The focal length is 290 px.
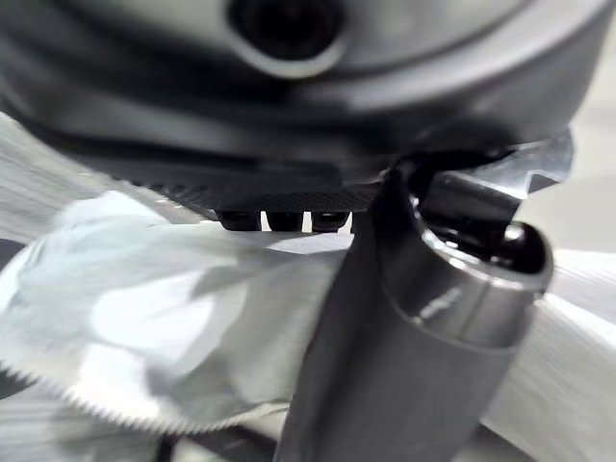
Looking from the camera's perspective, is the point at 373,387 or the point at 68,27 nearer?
the point at 68,27

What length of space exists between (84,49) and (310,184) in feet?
0.15

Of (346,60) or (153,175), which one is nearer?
(346,60)

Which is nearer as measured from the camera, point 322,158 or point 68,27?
point 68,27

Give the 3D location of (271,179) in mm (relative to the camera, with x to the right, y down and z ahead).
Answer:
(-12, -15, 69)

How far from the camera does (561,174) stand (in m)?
0.06

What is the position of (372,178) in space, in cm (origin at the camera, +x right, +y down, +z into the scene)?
(1.2, -1.5, 7.0)

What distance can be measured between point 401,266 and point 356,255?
0.02 m

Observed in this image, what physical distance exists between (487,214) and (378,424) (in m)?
0.06

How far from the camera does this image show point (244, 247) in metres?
0.09

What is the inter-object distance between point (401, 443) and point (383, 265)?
0.05m

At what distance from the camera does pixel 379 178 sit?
0.229 ft

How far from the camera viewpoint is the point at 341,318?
0.246ft

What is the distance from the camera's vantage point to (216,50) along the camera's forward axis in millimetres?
45

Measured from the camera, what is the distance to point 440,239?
63 mm

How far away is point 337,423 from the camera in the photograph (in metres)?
0.08

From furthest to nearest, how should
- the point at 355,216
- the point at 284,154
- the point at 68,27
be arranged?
1. the point at 355,216
2. the point at 284,154
3. the point at 68,27

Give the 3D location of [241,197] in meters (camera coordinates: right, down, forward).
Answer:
(-0.022, -0.012, 0.080)

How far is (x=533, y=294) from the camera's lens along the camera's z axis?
56 mm

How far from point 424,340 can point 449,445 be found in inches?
1.45

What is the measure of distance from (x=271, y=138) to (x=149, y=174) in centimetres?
3.0

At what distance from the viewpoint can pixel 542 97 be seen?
5.0cm

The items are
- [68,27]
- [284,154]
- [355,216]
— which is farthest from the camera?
[355,216]
